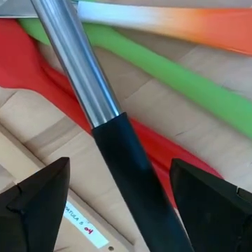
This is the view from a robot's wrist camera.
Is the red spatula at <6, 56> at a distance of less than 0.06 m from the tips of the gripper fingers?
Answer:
nope
